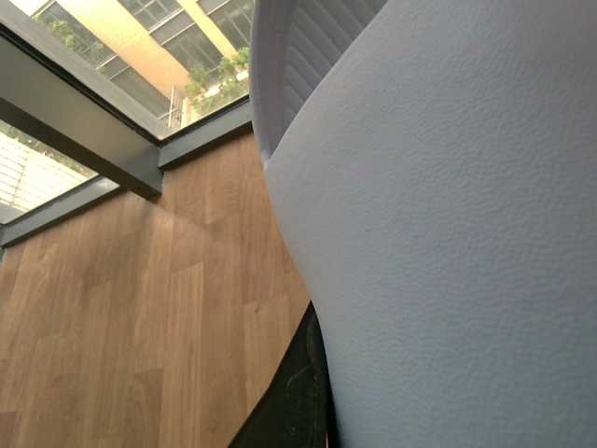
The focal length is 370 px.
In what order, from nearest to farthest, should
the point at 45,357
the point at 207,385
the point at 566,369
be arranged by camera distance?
1. the point at 566,369
2. the point at 207,385
3. the point at 45,357

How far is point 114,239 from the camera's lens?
3.621 ft

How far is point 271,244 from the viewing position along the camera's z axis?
31.36 inches

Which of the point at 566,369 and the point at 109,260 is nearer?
the point at 566,369

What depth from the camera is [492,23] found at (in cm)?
6.1

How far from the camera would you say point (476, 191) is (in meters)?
0.061

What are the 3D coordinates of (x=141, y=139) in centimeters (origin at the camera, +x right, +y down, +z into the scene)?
(-45.0, -25.7, 106.3)

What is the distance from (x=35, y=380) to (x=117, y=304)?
322mm

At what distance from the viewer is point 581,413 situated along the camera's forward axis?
1.94 inches

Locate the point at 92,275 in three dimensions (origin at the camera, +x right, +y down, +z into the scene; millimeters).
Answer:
(-599, 136, 1079)

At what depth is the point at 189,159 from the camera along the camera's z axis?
108.5cm

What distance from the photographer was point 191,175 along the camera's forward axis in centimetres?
104.5

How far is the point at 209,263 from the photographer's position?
866 mm

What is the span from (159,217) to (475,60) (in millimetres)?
1064

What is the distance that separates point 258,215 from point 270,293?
0.646ft

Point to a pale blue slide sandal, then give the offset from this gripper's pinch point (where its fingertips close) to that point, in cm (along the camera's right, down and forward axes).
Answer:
(449, 233), offset (1.6, -2.1, -4.0)

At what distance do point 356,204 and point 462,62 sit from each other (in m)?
0.030

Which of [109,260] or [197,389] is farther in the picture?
[109,260]
